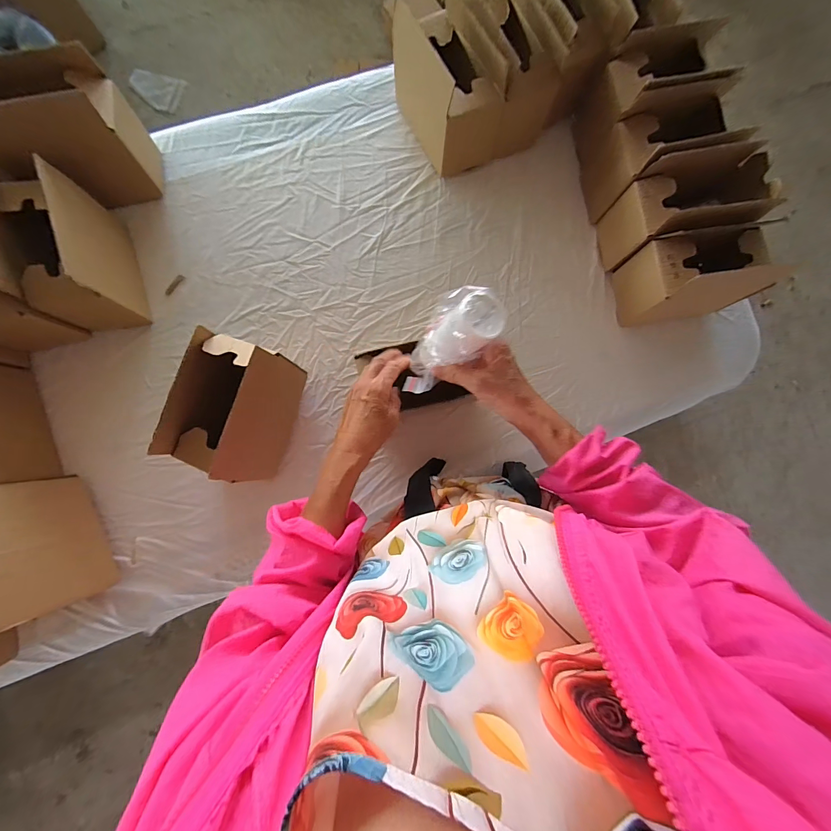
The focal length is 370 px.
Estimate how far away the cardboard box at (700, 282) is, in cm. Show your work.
Edges: (614, 302), (791, 268)
Actual span ≈ 28.9 cm
Span in pixels = √((791 − 614)² + (302 − 268)²) = 180 px
Depth = focal length × actual span ÷ span in pixels = 370 × 28.9 ÷ 180 = 59.4 cm
